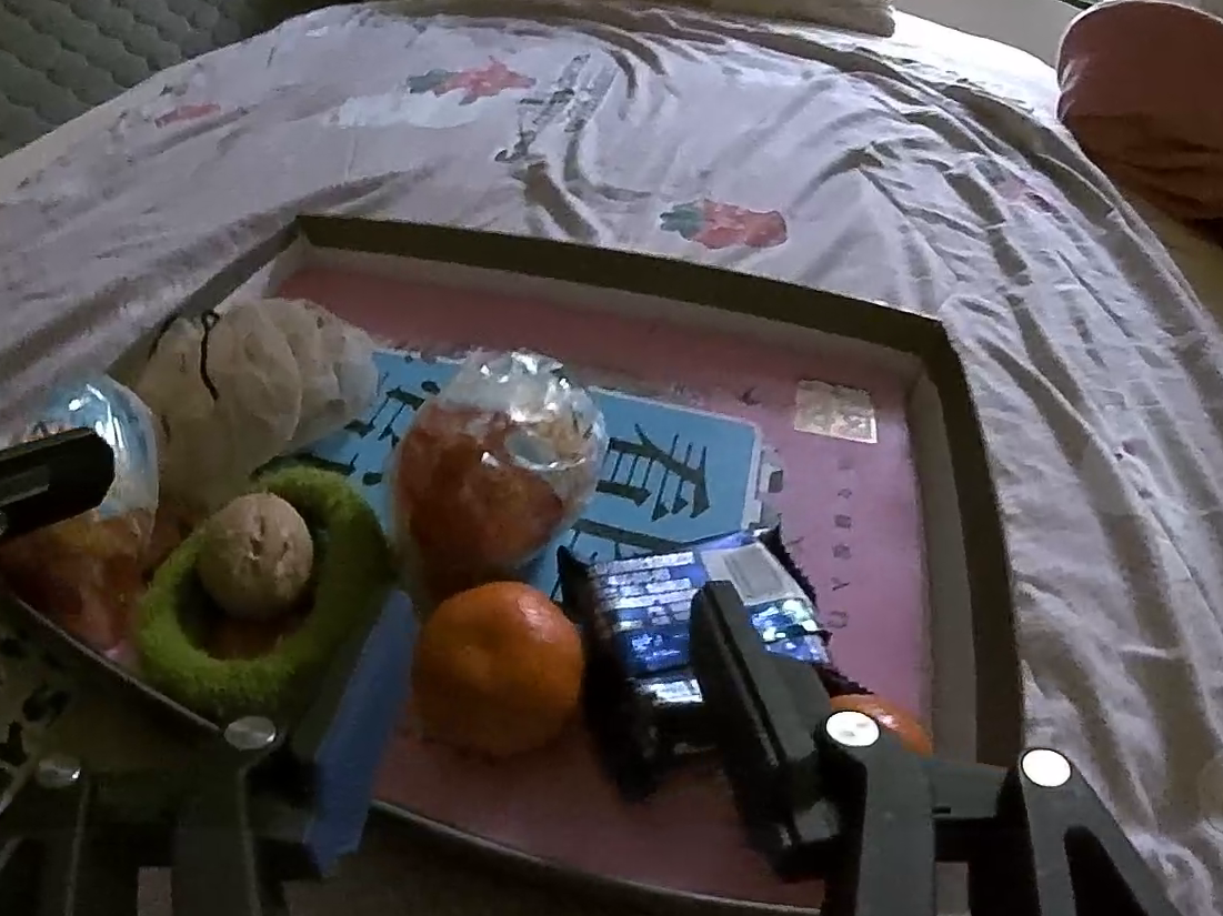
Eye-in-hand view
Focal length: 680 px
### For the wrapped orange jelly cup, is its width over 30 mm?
Yes

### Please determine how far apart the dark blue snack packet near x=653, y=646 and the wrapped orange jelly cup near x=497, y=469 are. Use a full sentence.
From the dark blue snack packet to the wrapped orange jelly cup it is 54 mm.

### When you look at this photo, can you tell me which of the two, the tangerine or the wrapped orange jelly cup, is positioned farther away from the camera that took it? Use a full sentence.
Of the tangerine and the wrapped orange jelly cup, the more remote from the camera is the wrapped orange jelly cup.

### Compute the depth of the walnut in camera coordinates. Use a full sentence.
The scene depth at the walnut is 158 mm.

